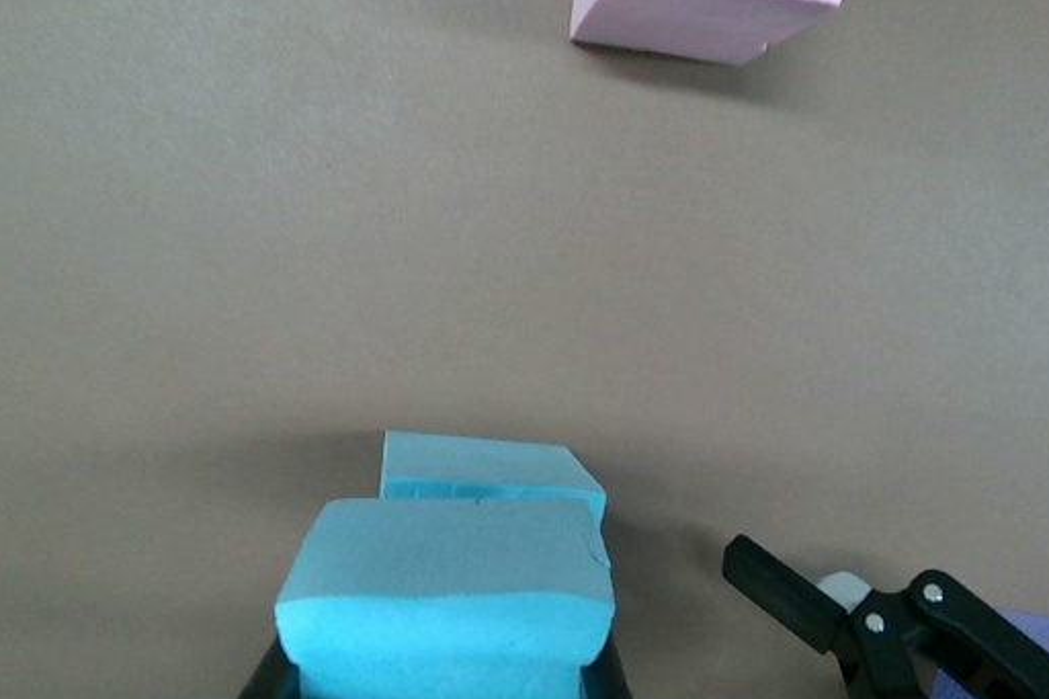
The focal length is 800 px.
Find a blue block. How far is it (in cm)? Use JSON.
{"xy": [441, 622], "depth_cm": 13.7}
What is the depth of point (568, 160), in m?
0.261
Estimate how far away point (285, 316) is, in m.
0.257
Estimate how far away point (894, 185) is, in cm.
27.4
